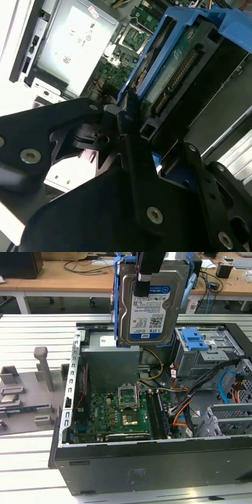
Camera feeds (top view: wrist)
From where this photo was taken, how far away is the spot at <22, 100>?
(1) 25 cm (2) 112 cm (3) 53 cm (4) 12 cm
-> (3) 53 cm
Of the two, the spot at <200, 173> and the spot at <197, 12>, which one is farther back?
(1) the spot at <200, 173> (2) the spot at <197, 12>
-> (2) the spot at <197, 12>
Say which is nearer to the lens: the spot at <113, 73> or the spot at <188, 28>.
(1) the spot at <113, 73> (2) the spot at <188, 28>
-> (2) the spot at <188, 28>
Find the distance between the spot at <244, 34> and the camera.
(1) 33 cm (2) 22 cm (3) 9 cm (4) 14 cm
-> (3) 9 cm
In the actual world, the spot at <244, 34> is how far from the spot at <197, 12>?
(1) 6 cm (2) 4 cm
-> (2) 4 cm
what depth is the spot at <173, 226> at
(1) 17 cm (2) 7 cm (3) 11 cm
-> (2) 7 cm
